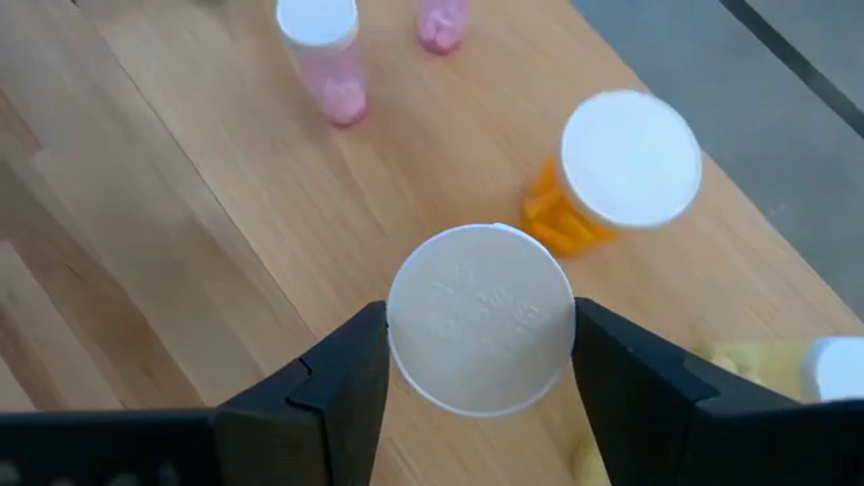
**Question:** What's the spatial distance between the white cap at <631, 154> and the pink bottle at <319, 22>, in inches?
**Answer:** ~4.3 inches.

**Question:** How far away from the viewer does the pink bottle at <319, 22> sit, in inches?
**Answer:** ~5.6 inches.

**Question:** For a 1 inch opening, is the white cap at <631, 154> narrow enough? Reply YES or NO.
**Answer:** NO.

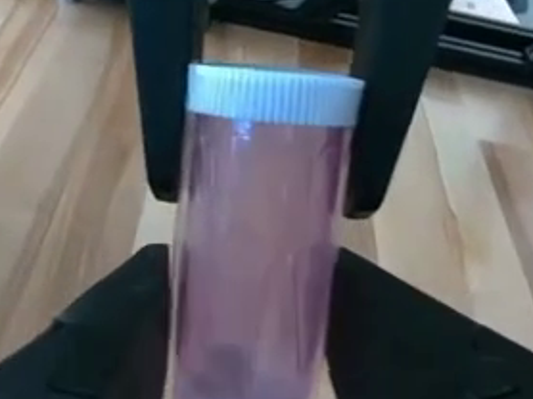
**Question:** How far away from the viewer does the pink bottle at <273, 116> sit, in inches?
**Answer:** ~3.5 inches.

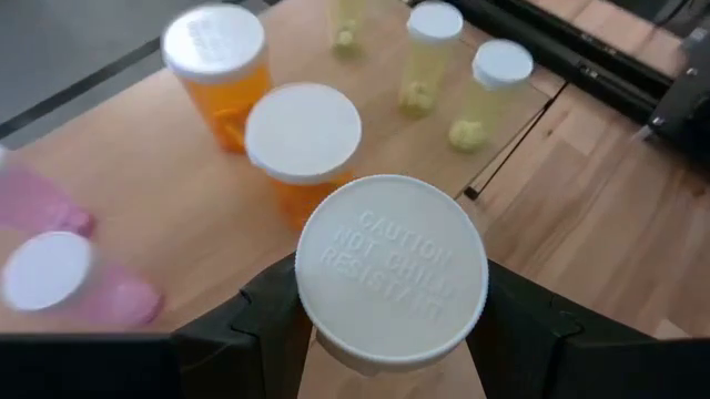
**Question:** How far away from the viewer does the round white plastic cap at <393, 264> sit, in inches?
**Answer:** ~3.3 inches.

